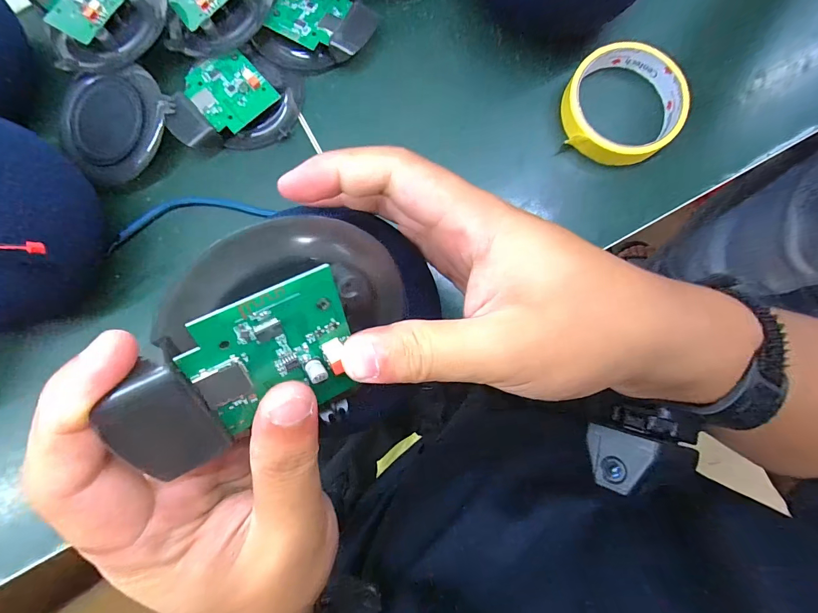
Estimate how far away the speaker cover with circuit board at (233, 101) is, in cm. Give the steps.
Edges: (171, 98), (300, 98)
True size ≈ 9.7 cm
Size in the image = 300 − 171 = 129 px
Focal length ≈ 370 px
Distance from the camera = focal length × true size ÷ size in the image = 370 × 9.7 ÷ 129 = 27.8 cm
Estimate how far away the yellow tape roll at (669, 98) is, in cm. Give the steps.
Edges: (560, 103), (690, 103)
True size ≈ 9.9 cm
Size in the image = 690 − 560 = 130 px
Distance from the camera = focal length × true size ÷ size in the image = 370 × 9.9 ÷ 130 = 28.2 cm
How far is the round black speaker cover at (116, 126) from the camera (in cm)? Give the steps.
Edges: (118, 70), (117, 187)
True size ≈ 8.7 cm
Size in the image = √((118 − 117)² + (187 − 70)²) = 117 px
Distance from the camera = focal length × true size ÷ size in the image = 370 × 8.7 ÷ 117 = 27.5 cm
